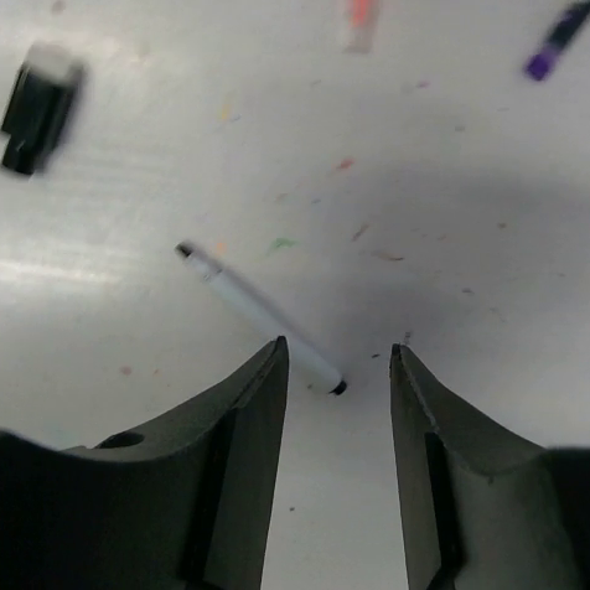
fingertips to the dark purple pen, forward component along the gripper's pointing direction only?
Counting only the direction the gripper points, the dark purple pen is ahead of the jaw tips by 107 millimeters.
Relative to my gripper, is the dark purple pen on the left or the right?
Relative to my fingers, the dark purple pen is on my right.
